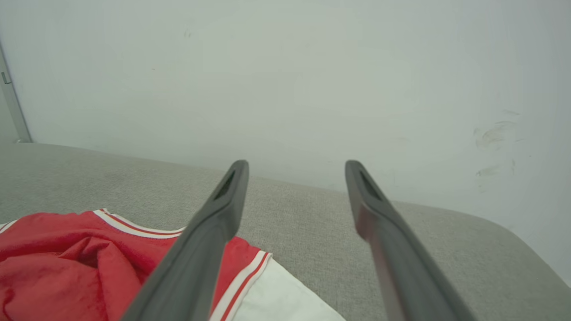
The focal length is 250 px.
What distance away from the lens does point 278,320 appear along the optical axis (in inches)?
8.60

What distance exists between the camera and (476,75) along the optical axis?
479mm

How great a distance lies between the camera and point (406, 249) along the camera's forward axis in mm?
65

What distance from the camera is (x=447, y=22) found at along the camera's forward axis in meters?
0.456

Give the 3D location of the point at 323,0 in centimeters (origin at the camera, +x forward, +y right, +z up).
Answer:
(49.1, 7.9, 33.6)

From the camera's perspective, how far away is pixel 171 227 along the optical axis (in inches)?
12.38

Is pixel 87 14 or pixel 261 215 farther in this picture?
pixel 87 14

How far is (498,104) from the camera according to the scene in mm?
490

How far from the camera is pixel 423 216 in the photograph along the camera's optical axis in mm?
406

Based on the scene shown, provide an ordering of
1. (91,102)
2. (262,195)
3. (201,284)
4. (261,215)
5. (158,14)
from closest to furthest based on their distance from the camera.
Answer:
(201,284) → (261,215) → (262,195) → (158,14) → (91,102)

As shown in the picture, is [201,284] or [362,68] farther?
[362,68]

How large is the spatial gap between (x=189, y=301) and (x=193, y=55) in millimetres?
645

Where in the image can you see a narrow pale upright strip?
[5,77]

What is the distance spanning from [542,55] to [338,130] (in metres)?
0.439

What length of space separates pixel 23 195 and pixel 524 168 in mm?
962

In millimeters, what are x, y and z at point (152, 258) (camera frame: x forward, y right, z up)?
(216, -117, -87)

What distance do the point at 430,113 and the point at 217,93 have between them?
20.28 inches

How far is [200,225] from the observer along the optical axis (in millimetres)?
77
